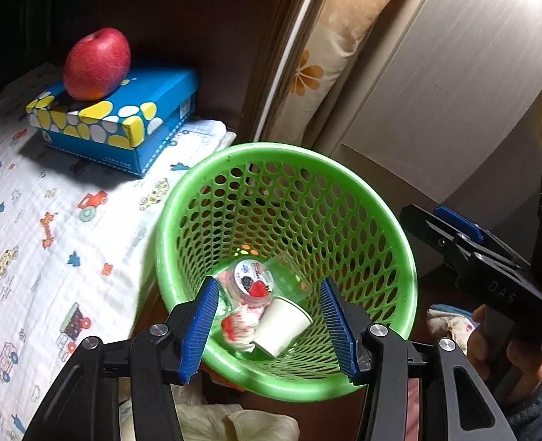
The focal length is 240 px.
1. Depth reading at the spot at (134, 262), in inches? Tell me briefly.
The depth of the spot at (134, 262) is 7.9 inches.
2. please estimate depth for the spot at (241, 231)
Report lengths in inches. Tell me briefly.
Seen from the camera, the spot at (241, 231) lies at a depth of 14.9 inches.
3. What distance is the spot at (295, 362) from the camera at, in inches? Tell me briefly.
The z-distance from the camera to the spot at (295, 362) is 10.4 inches.
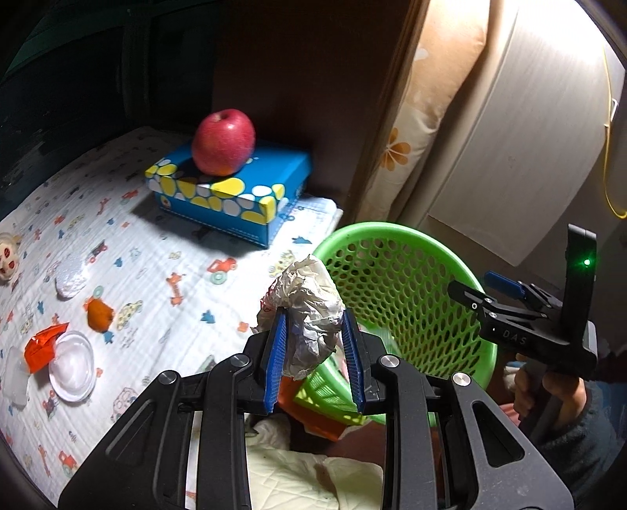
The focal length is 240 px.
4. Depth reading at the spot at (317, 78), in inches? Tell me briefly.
The depth of the spot at (317, 78) is 11.1 inches.
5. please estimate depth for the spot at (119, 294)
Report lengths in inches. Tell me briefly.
Seen from the camera, the spot at (119, 294) lies at a depth of 9.6 inches.
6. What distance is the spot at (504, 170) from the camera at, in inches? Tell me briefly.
The z-distance from the camera to the spot at (504, 170) is 16.7 inches.
